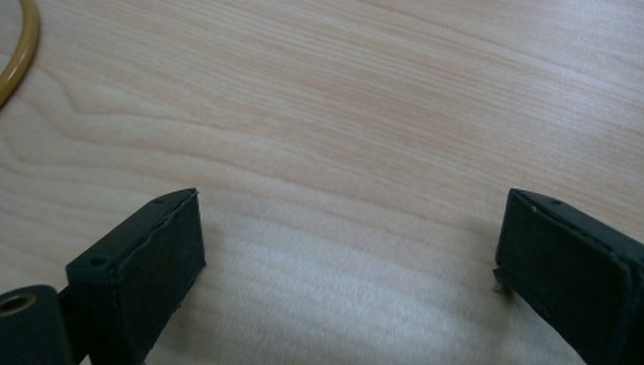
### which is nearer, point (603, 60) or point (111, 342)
Point (111, 342) sits closer.

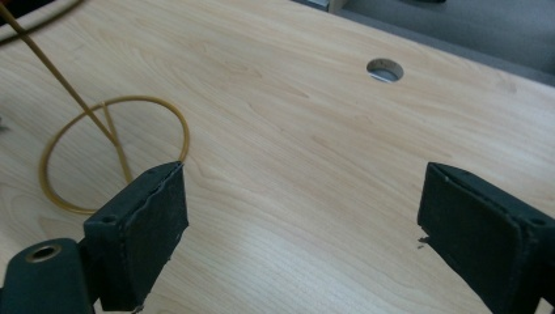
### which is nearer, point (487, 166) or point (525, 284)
Point (525, 284) sits closer.

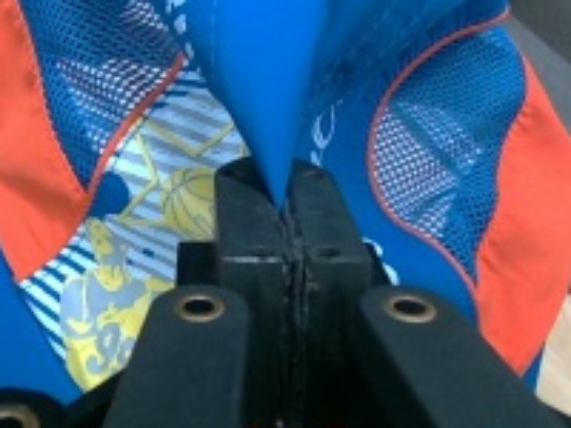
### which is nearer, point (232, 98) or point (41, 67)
Point (232, 98) sits closer.

